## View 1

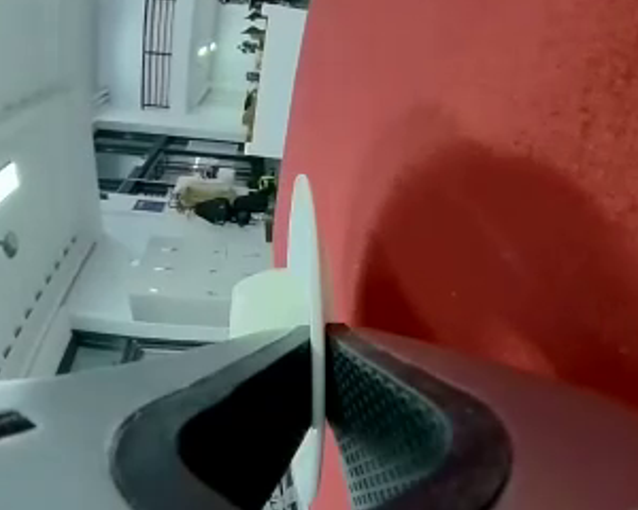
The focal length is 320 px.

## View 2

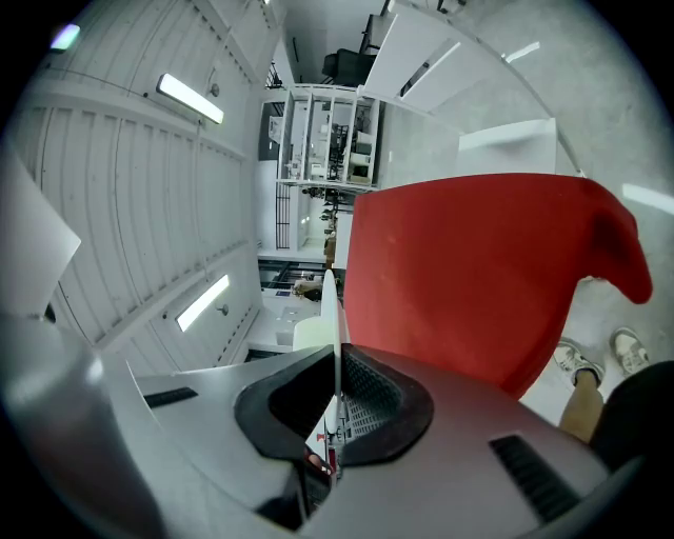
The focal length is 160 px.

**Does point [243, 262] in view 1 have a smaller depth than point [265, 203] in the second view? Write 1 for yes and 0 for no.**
1

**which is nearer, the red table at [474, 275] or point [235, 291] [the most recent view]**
The red table at [474, 275].

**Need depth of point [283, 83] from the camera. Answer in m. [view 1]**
~0.65 m.

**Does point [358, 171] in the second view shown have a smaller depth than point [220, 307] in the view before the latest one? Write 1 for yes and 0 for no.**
1

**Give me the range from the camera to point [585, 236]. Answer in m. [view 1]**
~0.06 m.

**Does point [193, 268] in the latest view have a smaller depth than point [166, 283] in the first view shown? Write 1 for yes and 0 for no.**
1

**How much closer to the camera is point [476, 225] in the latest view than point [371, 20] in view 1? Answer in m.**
0.07 m.

